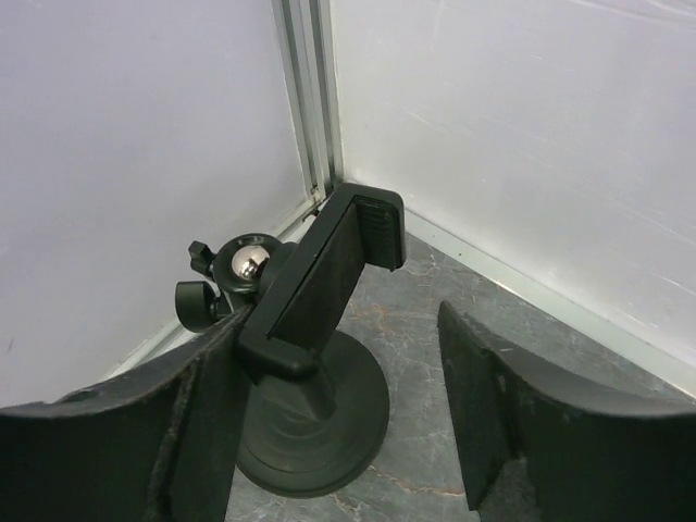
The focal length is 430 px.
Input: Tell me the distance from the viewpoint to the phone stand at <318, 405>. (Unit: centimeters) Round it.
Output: Approximately 12 cm.
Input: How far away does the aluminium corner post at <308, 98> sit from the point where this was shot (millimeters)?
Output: Approximately 358 mm.
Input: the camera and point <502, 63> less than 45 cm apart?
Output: Yes.
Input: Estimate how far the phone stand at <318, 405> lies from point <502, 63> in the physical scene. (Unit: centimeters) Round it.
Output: Approximately 23 cm.
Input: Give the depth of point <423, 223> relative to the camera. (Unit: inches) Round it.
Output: Approximately 15 in.
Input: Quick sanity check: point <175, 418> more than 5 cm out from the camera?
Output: Yes.
